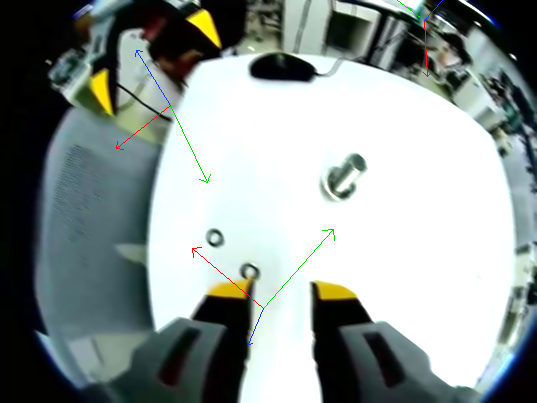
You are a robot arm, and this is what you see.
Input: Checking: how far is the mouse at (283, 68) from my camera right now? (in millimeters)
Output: approx. 224 mm
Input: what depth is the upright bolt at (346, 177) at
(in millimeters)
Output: approx. 146 mm
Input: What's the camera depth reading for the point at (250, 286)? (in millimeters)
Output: approx. 95 mm
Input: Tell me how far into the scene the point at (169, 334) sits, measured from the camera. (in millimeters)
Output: approx. 46 mm
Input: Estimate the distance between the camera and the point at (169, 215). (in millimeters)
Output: approx. 189 mm
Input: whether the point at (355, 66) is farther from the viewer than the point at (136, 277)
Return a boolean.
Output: true
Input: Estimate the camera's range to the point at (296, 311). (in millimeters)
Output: approx. 162 mm
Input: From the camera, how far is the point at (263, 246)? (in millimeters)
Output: approx. 180 mm
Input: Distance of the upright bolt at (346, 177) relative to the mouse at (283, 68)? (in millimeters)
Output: approx. 216 mm
